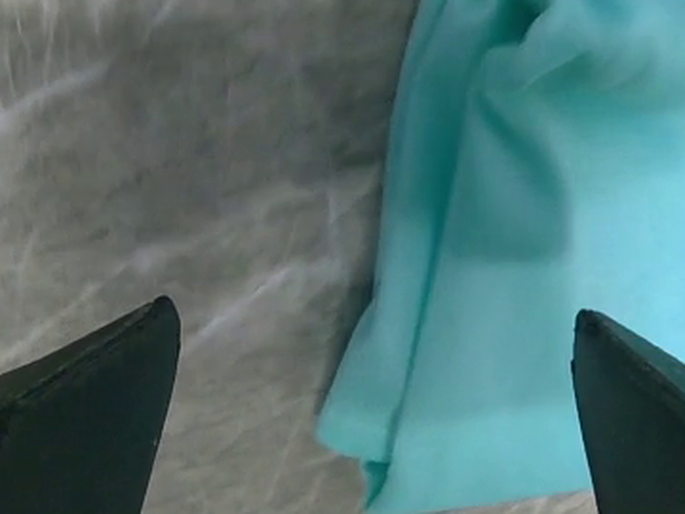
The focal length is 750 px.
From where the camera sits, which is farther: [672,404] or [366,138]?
[366,138]

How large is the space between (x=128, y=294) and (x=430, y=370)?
7.7cm

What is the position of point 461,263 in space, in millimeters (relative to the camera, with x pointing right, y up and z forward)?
(29, -2, 178)

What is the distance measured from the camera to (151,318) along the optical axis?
13.9 cm

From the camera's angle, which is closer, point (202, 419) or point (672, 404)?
point (672, 404)

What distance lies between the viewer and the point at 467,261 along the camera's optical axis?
178 mm

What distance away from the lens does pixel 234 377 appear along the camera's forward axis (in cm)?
20.7

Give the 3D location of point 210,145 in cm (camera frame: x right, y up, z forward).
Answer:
(-3.0, 2.5, 17.2)

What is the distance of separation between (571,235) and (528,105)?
0.123ft

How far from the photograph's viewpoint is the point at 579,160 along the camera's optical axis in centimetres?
16.5

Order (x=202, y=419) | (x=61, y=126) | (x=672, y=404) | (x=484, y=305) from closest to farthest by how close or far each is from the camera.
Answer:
(x=672, y=404) → (x=61, y=126) → (x=484, y=305) → (x=202, y=419)

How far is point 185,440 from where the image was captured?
212 mm

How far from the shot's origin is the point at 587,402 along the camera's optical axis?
0.445ft

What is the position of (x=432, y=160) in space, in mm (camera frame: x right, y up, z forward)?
(21, 22, 171)

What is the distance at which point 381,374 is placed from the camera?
0.195 meters

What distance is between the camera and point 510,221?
0.566ft

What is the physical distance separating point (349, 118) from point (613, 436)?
0.097 m

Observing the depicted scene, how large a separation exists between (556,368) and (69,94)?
13.5 cm

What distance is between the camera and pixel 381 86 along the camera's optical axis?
0.585ft

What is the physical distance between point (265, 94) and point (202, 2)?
0.080 ft

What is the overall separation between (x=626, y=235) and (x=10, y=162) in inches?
5.65

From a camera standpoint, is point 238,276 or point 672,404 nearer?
point 672,404

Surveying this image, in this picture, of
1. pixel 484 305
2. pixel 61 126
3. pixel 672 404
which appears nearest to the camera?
pixel 672 404
